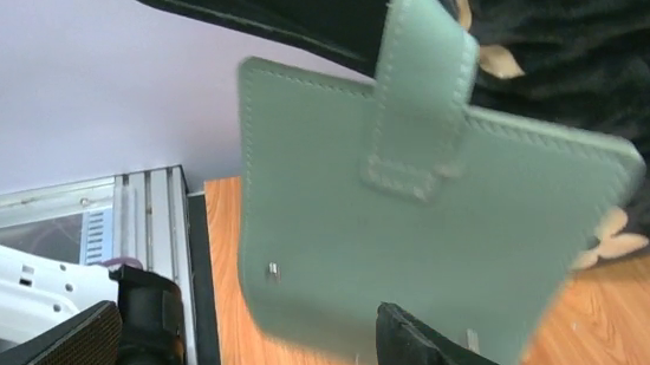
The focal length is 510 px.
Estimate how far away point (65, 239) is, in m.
0.627
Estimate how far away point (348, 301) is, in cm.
17.7
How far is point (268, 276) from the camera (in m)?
0.190
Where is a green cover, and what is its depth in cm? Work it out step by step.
Pixel: (429, 200)
Opposite edges: (240, 73), (541, 312)
Apparent size = √((541 - 240)² + (312 - 73)²) = 384 px
Physical size ≈ 10.8 cm
Depth = focal length · physical size / apparent size = 510 · 10.8 / 384 = 14.3 cm
